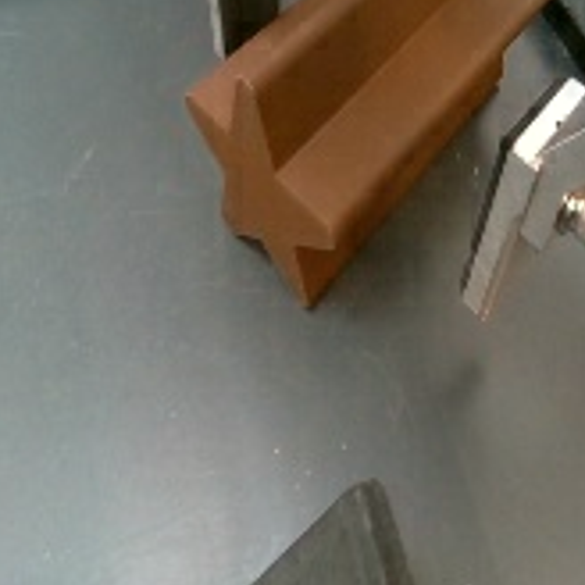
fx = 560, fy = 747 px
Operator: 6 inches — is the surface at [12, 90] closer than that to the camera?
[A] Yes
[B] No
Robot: B
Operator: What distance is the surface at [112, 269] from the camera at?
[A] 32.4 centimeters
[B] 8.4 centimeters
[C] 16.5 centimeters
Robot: C
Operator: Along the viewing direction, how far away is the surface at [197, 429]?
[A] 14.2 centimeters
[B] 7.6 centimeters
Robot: A
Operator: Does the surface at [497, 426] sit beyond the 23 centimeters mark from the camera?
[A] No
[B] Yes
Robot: A
